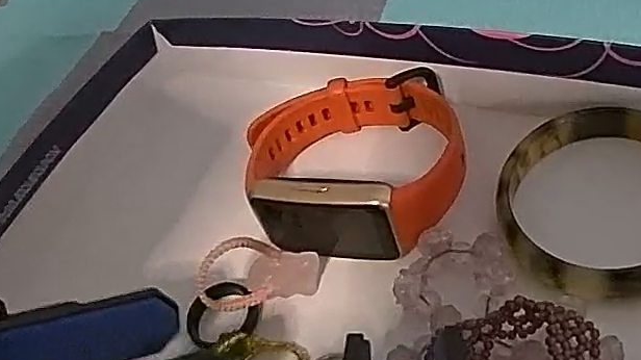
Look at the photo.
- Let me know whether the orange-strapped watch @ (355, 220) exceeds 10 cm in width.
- no
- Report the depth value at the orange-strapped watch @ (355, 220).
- approximately 0.165 m
